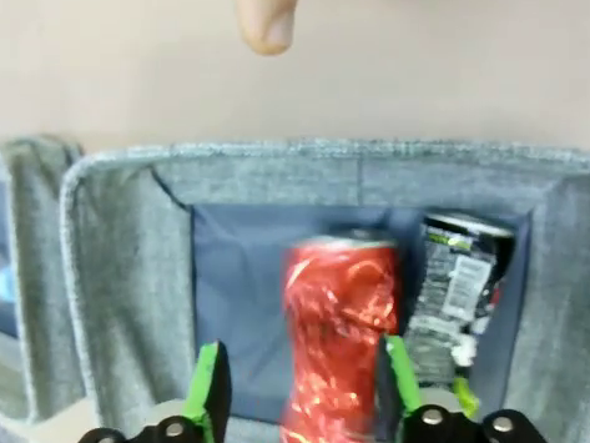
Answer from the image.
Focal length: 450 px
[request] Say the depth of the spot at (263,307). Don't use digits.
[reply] twenty-nine centimetres
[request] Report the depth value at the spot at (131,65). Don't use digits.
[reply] thirty-one centimetres
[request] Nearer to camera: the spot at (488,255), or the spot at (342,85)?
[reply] the spot at (488,255)
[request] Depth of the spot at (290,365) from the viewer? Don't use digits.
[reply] twenty-nine centimetres
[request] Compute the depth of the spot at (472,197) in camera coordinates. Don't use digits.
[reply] twenty-four centimetres
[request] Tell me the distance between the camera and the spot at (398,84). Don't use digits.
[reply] twenty-six centimetres
